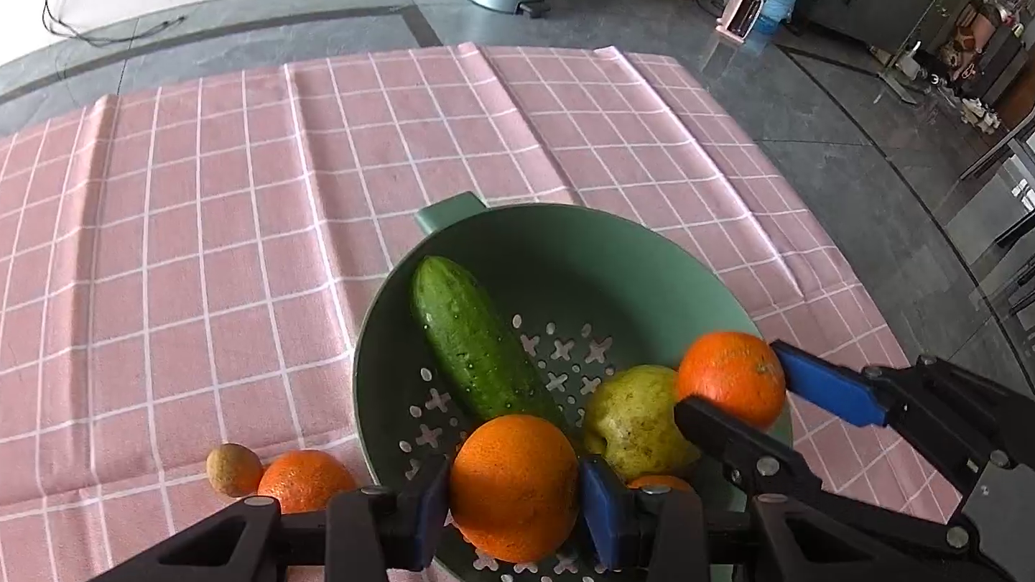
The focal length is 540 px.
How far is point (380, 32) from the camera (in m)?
1.126
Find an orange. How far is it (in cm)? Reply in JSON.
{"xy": [514, 486], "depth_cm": 12.9}
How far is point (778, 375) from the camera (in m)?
0.177
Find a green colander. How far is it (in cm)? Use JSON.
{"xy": [590, 249], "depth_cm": 27.2}
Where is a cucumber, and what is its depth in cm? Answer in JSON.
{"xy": [475, 343], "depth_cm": 21.2}
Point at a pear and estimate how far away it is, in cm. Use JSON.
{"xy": [633, 422], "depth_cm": 23.3}
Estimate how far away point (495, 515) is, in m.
0.129
